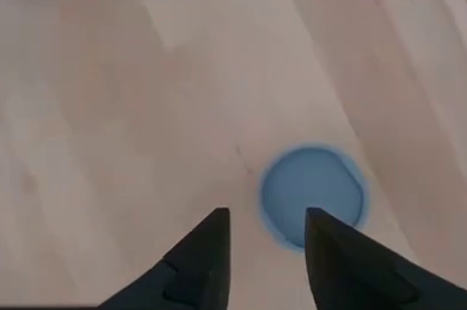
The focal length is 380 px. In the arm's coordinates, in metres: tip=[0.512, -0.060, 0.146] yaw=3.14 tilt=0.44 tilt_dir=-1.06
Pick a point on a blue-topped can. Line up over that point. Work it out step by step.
Blue-topped can: at (313, 194)
Where the gripper would land: (293, 192)
Error right in the picture: about 0.012 m
Error up in the picture: about -0.001 m
Picture right, in the arm's axes = (cos(yaw), sin(yaw)) = (cos(3.14), sin(3.14)) = (-1.000, 0.002)
Picture up, in the arm's axes = (-sin(yaw), cos(yaw)) = (-0.002, -1.000)
Move = error right * picture right + error up * picture up = 0.012 * (-1.000, 0.002) + (-0.001) * (-0.002, -1.000) = (-0.012, 0.001) m
New position = tip + move = (0.512, -0.060) + (-0.012, 0.001) = (0.500, -0.059) m
Length of the move = sqrt((-0.012)^2 + 0.001^2) = 0.012 m
Lined up before moving (within 0.02 m)? 0.012 < 0.02, so yes
